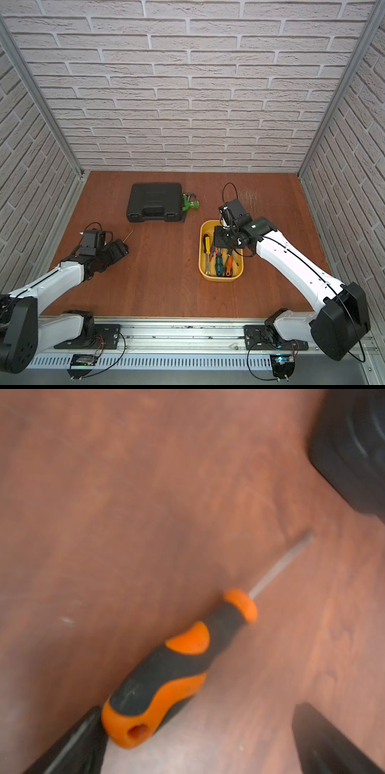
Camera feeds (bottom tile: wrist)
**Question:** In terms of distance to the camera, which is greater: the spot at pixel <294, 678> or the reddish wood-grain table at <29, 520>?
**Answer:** Farther: the spot at pixel <294, 678>

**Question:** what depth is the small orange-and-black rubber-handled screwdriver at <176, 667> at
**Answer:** Close to 3.5 inches.

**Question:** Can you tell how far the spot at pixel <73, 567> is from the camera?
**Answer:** It's roughly 3.8 inches from the lens.

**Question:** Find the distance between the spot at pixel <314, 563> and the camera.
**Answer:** Roughly 5.8 inches from the viewpoint.

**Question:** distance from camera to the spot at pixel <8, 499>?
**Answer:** Its depth is about 3.5 inches.

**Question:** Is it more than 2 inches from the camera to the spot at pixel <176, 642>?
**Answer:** Yes

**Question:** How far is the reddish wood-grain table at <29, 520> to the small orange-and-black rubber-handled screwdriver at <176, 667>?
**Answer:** They're about 3.2 inches apart.

